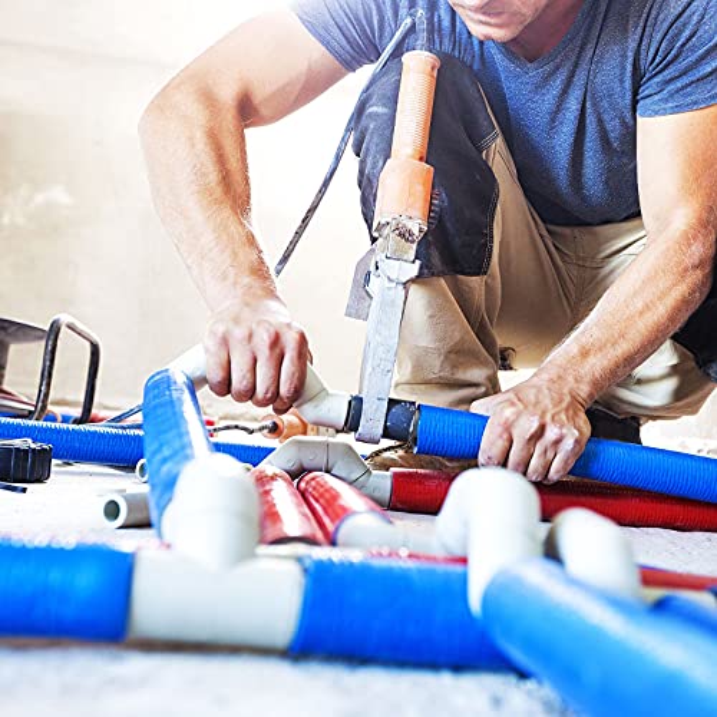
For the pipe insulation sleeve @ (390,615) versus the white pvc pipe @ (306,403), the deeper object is the white pvc pipe.
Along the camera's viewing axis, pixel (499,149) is 170 cm out.
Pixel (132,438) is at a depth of 155 cm.
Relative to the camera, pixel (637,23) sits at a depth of 155 cm.
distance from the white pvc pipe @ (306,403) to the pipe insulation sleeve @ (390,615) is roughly 53 cm
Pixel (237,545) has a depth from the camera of 80 cm.
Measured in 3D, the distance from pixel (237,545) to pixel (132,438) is 77 cm.
